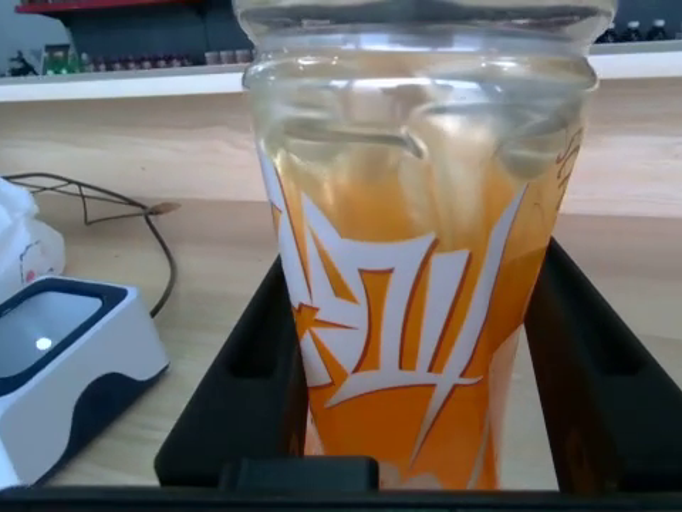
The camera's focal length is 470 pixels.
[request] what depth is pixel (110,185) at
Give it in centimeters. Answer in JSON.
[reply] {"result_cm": 73.0}
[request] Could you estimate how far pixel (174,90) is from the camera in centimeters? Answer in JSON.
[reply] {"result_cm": 48.5}
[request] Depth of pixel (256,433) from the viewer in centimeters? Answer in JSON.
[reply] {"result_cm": 7.3}
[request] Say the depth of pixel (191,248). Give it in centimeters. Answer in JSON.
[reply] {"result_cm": 54.7}
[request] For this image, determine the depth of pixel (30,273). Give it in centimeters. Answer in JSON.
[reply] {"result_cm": 45.3}
